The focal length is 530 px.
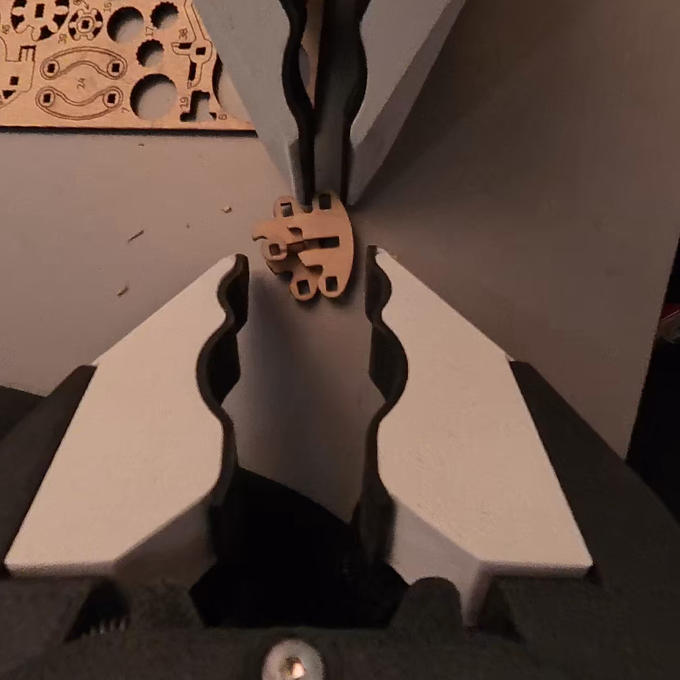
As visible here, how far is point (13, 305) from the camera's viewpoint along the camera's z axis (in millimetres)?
166

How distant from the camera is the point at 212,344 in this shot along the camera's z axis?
0.098m

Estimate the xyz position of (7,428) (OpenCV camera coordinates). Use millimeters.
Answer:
(-96, 24, 148)

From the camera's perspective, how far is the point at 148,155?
0.539 ft

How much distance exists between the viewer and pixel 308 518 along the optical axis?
14.8cm

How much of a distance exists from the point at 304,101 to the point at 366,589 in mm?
128

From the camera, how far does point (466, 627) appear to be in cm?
7.2

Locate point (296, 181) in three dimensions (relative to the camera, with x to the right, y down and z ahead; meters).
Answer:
(-0.013, -0.045, 0.144)

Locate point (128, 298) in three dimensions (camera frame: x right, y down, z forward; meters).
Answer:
(-0.068, -0.014, 0.162)

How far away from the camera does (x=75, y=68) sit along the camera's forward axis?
16.6 centimetres

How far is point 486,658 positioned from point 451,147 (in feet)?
0.440

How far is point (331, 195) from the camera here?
5.97 inches

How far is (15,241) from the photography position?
16.8 centimetres

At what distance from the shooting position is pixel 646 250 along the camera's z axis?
0.147m
